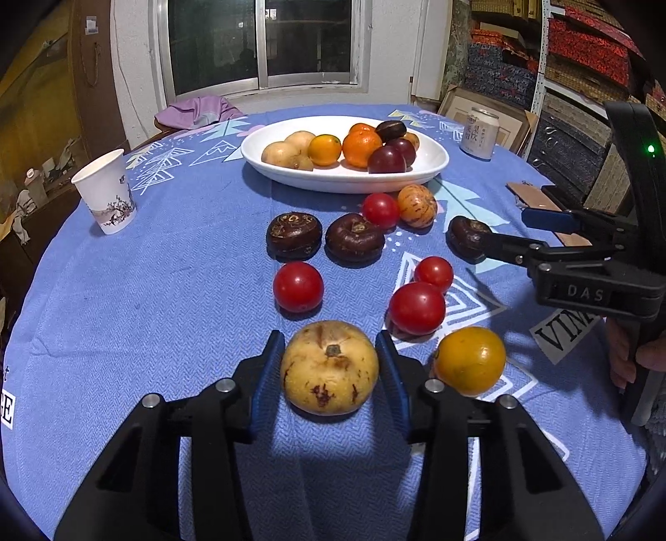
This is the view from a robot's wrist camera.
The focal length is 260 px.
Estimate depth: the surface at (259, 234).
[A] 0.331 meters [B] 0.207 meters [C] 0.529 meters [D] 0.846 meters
B
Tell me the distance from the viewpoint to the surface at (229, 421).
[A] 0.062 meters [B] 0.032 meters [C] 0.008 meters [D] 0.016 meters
A
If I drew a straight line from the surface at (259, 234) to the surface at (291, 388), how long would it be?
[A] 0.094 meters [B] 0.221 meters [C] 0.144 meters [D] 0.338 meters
C
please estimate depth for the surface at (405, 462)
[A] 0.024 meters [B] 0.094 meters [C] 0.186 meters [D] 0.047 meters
B
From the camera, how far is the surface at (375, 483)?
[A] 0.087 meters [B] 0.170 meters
A
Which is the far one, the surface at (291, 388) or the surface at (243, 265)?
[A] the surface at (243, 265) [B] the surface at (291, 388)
A
